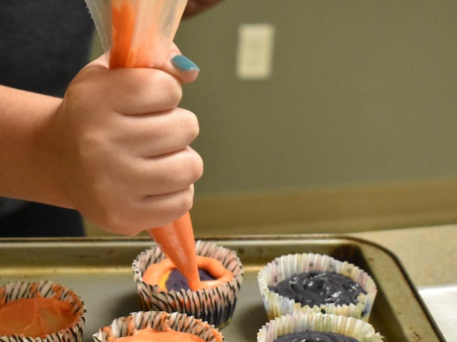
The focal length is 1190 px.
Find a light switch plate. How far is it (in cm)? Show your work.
Pixel: (255, 51)
Endpoints: (252, 79), (257, 24)
Size in pixels = √((257 - 252)² + (79 - 24)²) = 55 px
Physical size ≈ 11.4 cm
Depth = focal length × physical size / size in pixels = 1190 × 11.4 / 55 = 246.7 cm
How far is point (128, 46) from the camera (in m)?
1.003
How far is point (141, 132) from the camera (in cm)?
102.4
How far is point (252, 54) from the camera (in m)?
2.402
